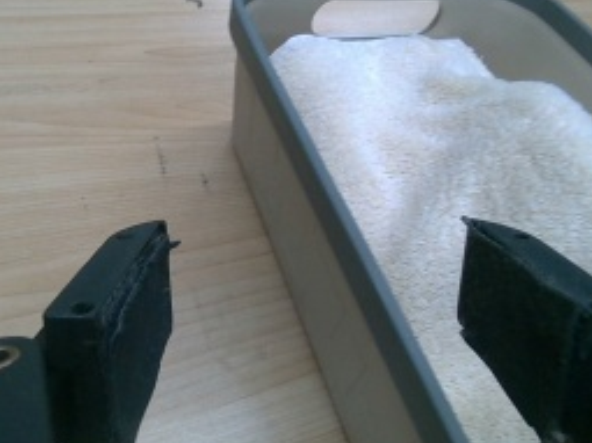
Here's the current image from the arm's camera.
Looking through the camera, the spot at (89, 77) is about 0.301 meters away.
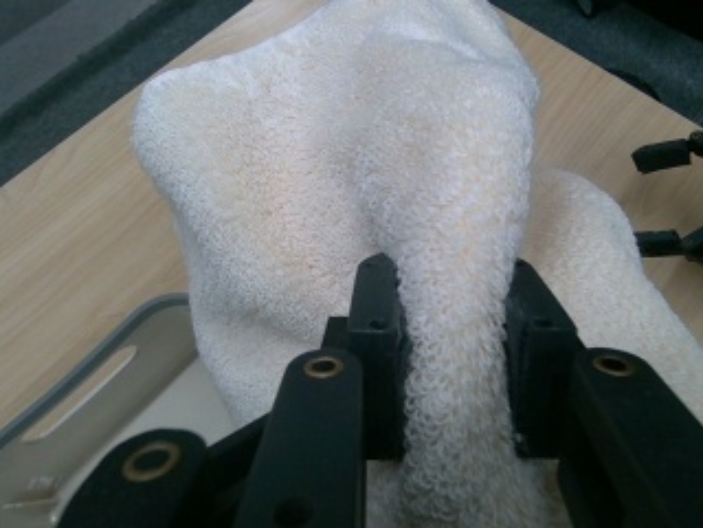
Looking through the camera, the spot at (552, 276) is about 0.115 meters away.
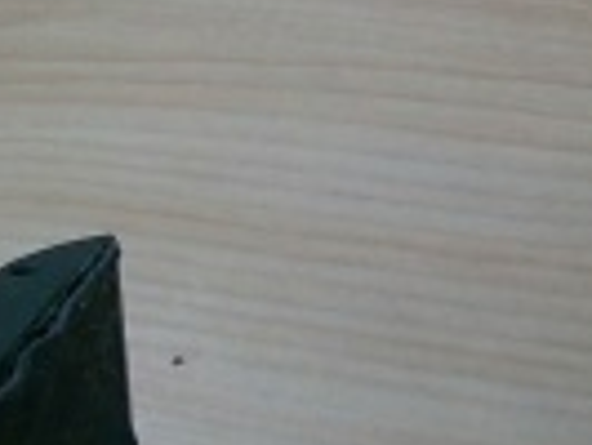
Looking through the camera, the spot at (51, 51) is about 0.245 meters away.
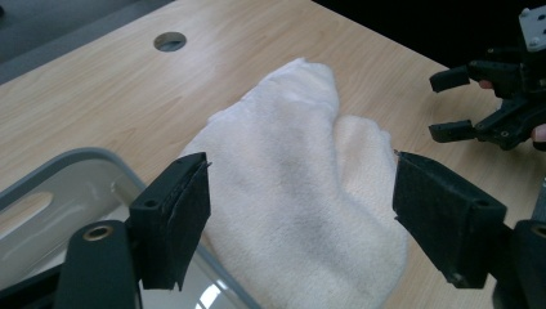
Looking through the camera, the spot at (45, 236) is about 0.238 meters away.
